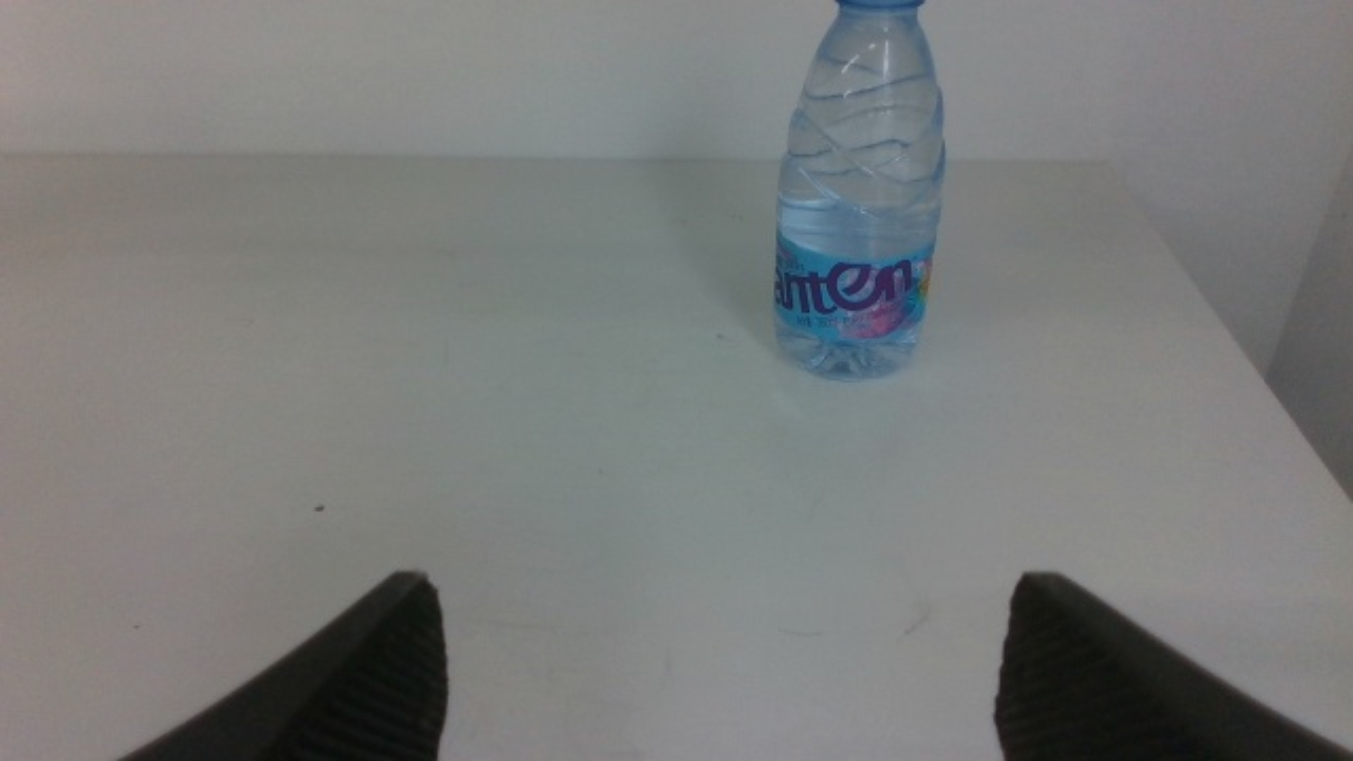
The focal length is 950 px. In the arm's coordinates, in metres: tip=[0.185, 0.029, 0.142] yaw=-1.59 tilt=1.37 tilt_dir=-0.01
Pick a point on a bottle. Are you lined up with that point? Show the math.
Bottle: at (861, 168)
Spot straight below the gripper: below the image
Offset right in the image ≈ 0.060 m
Offset up in the image ≈ 0.259 m
Image right, in the arm's axes = (cos(yaw), sin(yaw)) = (cos(-1.59), sin(-1.59)) = (-0.019, -1.000)
Image up, in the arm's axes = (-sin(yaw), cos(yaw)) = (1.000, -0.019)
Move = offset right × image right + offset up × image up = 0.060 × (-0.019, -1.000) + 0.259 × (1.000, -0.019) = (0.258, -0.065) m
Goal = tip + move = (0.185, 0.029) + (0.258, -0.065) = (0.443, -0.036) m
Distance to move = √(0.258² + (-0.065)²) = 0.266 m
Lined up (within 0.02 m)? 0.266 ≥ 0.02, so no
